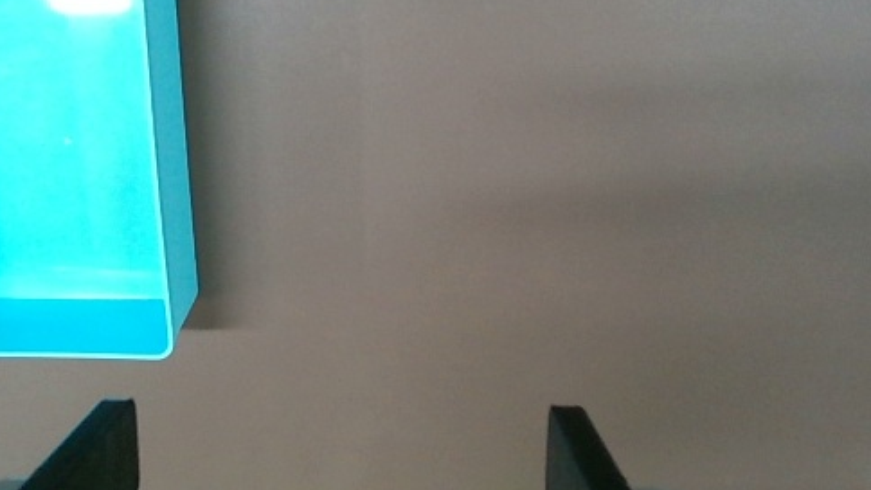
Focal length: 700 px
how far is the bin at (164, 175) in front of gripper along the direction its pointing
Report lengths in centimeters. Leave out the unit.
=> 39.6
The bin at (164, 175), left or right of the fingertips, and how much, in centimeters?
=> left: 16.8
